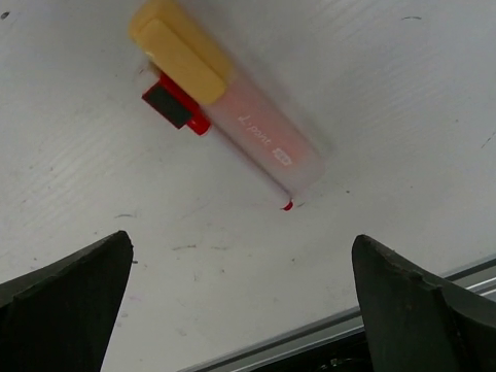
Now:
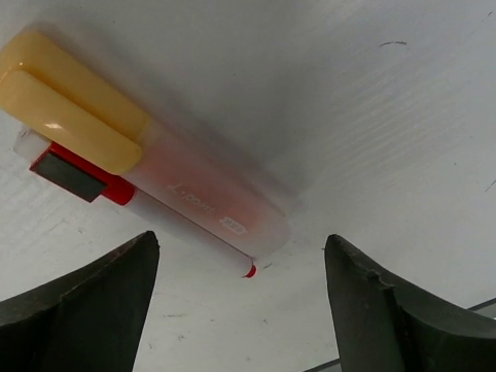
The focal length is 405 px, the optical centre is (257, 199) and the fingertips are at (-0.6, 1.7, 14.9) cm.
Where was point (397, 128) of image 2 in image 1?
[411, 86]
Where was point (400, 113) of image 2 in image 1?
[415, 74]
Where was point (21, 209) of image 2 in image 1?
[120, 137]
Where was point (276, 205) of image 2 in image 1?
[314, 146]
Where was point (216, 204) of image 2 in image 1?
[272, 136]
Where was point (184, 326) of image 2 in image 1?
[226, 259]
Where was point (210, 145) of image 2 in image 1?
[270, 90]
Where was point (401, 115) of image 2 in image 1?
[415, 76]
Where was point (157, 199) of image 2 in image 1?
[226, 132]
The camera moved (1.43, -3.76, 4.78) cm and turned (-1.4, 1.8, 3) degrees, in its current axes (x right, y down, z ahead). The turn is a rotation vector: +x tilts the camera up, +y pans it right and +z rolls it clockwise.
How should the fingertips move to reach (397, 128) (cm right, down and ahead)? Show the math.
In image 1: (411, 86)
Lens distortion: small
With the camera's turn undone = (411, 86) rotated by (1.4, -1.8, -3) degrees = (391, 69)
Disparity in y = 69 − 128 = -59 px
Pixels from centre = 69 − 199 = -130 px
Depth = (focal length × move down − pixels from centre × move ahead) ÷ disparity = (405 × (-3.76) − (-130) × 4.78) ÷ (-59) = (-1522.8 − (-621.4)) ÷ (-59) = -901.4 ÷ (-59) = 15.3 cm
Right of the camera = (x − centre x) × depth ÷ focal length = (397 − 257) × 15.3 ÷ 405 = 5.3 cm
Down from the camera = (y − centre y) × depth ÷ focal length = (128 − 199) × 15.3 ÷ 405 = -2.7 cm
Offset = (right, down, depth) − fingertips = (5.3, -2.7, 15.3) − (-0.6, 1.7, 14.9) = (5.9, -4.4, 0.4) cm
If I closed now, would that point be between the fingertips? no
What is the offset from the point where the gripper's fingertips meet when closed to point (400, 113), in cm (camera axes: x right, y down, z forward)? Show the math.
In image 1: (415, 74)
Lens distortion: small
With the camera's turn undone = (415, 74) rotated by (1.4, -1.8, -3) degrees = (395, 57)
Disparity in y = 57 − 113 = -56 px
Pixels from centre = 57 − 199 = -142 px
Depth = (focal length × move down − pixels from centre × move ahead) ÷ disparity = (405 × (-3.76) − (-142) × 4.78) ÷ (-56) = (-1522.8 − (-678.76)) ÷ (-56) = -844.04 ÷ (-56) = 15.1 cm
Right of the camera = (x − centre x) × depth ÷ focal length = (400 − 257) × 15.1 ÷ 405 = 5.3 cm
Down from the camera = (y − centre y) × depth ÷ focal length = (113 − 199) × 15.1 ÷ 405 = -3.2 cm
Offset = (right, down, depth) − fingertips = (5.3, -3.2, 15.1) − (-0.6, 1.7, 14.9) = (5.9, -4.9, 0.2) cm
If I closed now, would that point be between the fingertips? no
